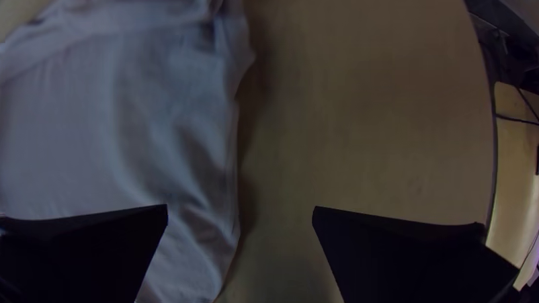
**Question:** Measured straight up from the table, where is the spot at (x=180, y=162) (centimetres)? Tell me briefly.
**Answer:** Relative to the table, the height of the spot at (x=180, y=162) is 1.8 centimetres.

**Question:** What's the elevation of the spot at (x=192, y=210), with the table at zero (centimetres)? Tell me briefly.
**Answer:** Measured up from the table, the spot at (x=192, y=210) is at 2.1 centimetres.

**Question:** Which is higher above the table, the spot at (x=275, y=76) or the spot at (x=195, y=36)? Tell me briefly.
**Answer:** The one that's higher is the spot at (x=195, y=36).

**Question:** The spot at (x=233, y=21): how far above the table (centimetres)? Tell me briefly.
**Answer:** The spot at (x=233, y=21) is 1.6 centimetres above the table.

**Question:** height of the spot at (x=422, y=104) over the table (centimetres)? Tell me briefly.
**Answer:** The spot at (x=422, y=104) is 0.0 centimetres above the table.

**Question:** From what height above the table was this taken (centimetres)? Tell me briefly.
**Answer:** The camera is 18.8 centimetres above the table.

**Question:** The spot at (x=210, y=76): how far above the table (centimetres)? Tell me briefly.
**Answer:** The spot at (x=210, y=76) is 1.7 centimetres above the table.

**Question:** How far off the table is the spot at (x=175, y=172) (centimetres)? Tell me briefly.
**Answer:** Measured up from the table, the spot at (x=175, y=172) is at 1.6 centimetres.

